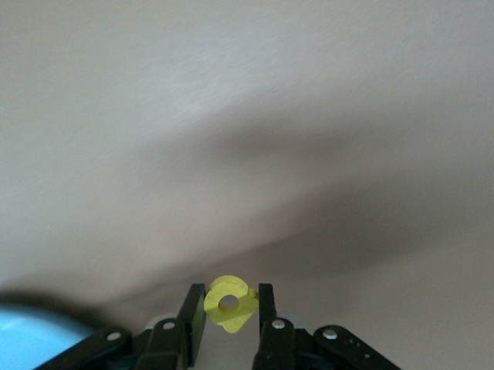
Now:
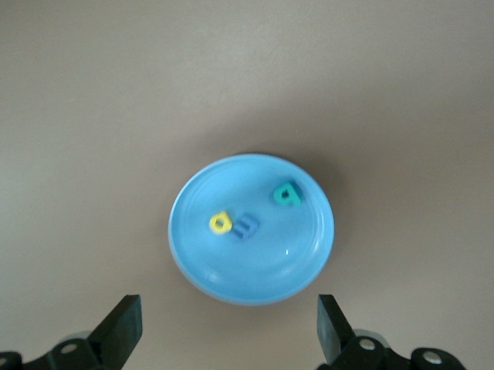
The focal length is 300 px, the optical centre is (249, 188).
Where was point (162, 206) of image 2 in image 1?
out of view
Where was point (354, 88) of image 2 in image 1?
[197, 189]
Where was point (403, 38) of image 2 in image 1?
[285, 100]
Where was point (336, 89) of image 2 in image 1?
[161, 191]
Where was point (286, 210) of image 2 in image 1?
out of view
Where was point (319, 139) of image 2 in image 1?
[139, 277]
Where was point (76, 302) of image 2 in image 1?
out of view
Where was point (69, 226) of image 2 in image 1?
out of view
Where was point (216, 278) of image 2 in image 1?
out of view
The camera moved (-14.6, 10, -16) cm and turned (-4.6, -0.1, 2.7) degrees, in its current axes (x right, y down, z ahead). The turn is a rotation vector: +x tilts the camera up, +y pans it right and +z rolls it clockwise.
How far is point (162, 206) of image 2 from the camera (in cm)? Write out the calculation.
Match in image 1: out of view, so can't triangulate
Estimated depth ≈ 37.3 cm
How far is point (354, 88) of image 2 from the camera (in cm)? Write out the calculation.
Match in image 1: (197, 189)
Lens distortion: small
With the camera's turn undone = (197, 189) rotated by (4.6, 0.1, -2.7) degrees = (197, 167)
Disparity in x = 197 − 354 = -157 px
Pixels from centre = 197 − 249 = -52 px
Depth = (focal length × move right − pixels from centre × move ahead) / disparity = (300 × (-14.6) − (-52) × (-16)) / (-157) = (-4380 − 832) / (-157) = -5212 / (-157) = 33.2 cm
